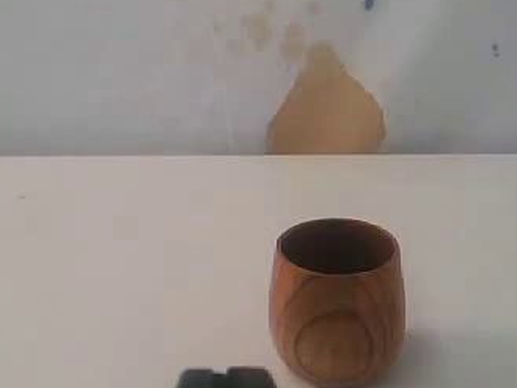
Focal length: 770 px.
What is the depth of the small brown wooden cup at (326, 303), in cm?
41.7
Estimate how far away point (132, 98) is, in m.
0.785
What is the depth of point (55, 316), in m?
0.511
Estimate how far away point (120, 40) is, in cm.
76.0
